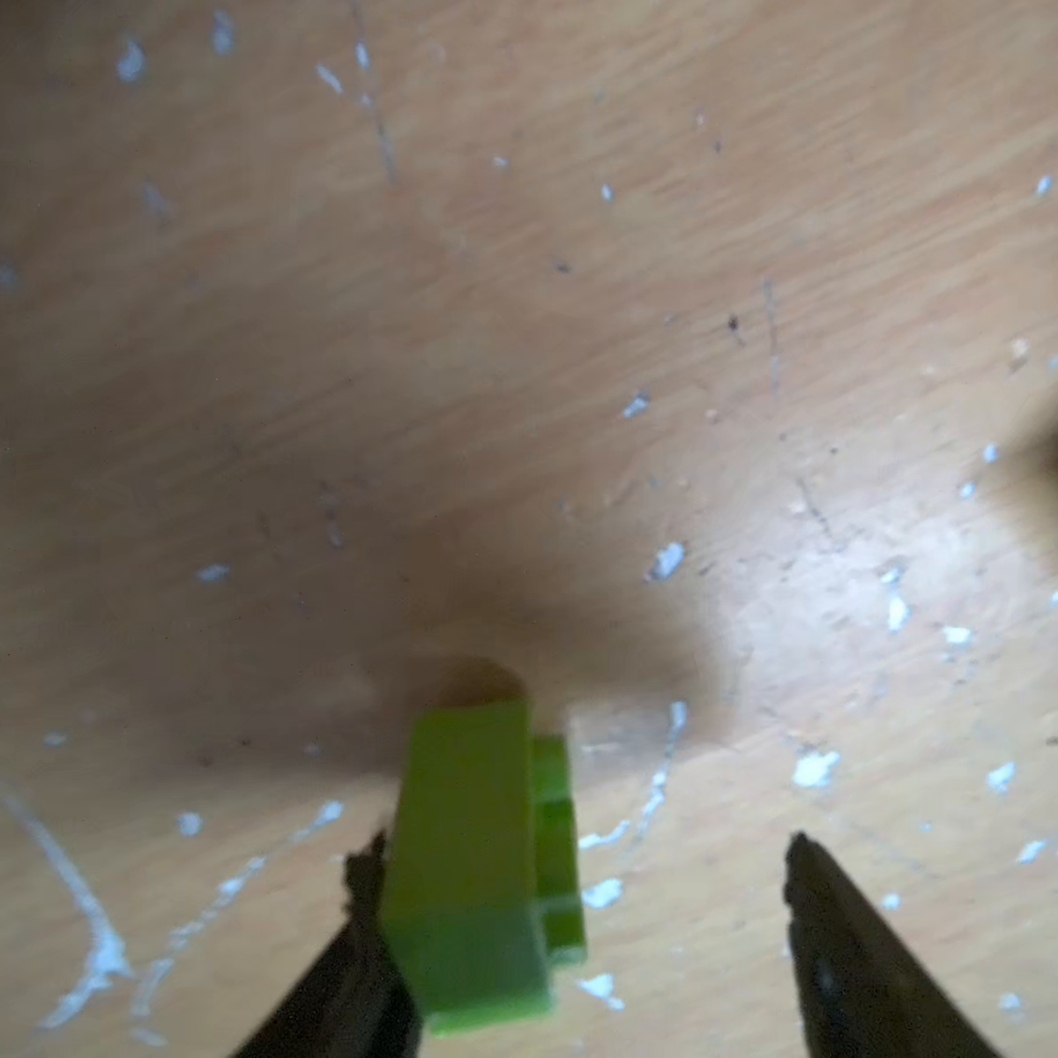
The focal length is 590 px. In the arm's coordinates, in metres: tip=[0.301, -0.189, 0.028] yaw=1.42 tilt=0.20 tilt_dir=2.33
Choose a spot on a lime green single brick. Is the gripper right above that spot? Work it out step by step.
Lime green single brick: pixel (465, 872)
Spot straight below the gripper: (588, 786)
Offset right in the image ≈ -0.019 m
Offset up in the image ≈ 0.017 m, after correcting for the viewing angle (in raw pixels, the point is below the landing spot)
Image right, in the arm's axes = (cos(yaw), sin(yaw)) = (cos(1.42), sin(1.42)) = (0.150, 0.989)
Image up, in the arm's axes = (-sin(yaw), cos(yaw)) = (-0.989, 0.150)
Move = offset right × image right + offset up × image up = -0.019 × (0.150, 0.989) + 0.017 × (-0.989, 0.150) = (-0.020, -0.016) m
New position = tip + move = (0.301, -0.189) + (-0.020, -0.016) = (0.281, -0.205) m
Distance to move = √((-0.020)² + (-0.016)²) = 0.026 m
Lined up (within 0.02 m)? 0.026 ≥ 0.02, so no
